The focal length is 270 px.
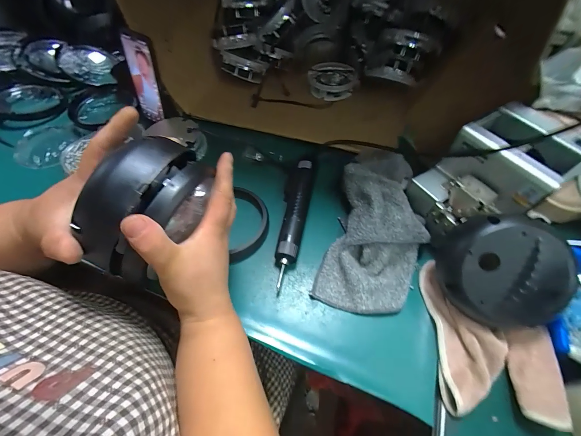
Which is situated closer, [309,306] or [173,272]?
[173,272]

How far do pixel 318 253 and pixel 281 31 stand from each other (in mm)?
510

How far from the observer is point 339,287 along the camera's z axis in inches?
14.73

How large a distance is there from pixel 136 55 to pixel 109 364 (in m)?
0.497

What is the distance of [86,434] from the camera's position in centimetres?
14.8

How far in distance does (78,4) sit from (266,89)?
58.8cm

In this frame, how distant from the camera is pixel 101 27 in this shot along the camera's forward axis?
0.686 m

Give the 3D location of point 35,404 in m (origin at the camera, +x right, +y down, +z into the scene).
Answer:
(-0.153, 0.112, 0.161)

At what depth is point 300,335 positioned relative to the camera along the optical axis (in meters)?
0.338

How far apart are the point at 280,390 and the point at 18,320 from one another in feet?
1.238

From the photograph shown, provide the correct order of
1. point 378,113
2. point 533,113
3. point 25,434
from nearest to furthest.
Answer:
1. point 25,434
2. point 533,113
3. point 378,113

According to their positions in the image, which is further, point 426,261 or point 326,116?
point 326,116

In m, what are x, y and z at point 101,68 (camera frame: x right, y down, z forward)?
(-0.457, -0.360, 0.650)

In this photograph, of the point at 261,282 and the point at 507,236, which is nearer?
the point at 507,236

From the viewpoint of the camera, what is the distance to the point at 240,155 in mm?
519

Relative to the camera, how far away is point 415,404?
294 mm

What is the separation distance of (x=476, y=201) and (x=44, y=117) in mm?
811

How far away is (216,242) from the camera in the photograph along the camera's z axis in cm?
25.6

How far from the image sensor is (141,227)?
0.196m

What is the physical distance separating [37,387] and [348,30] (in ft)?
2.536

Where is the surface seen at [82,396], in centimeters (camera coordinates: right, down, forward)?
(-13.2, 11.4, 17.2)

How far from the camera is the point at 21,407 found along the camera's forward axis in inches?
6.26

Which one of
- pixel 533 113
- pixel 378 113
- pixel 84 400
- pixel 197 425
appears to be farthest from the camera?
pixel 378 113
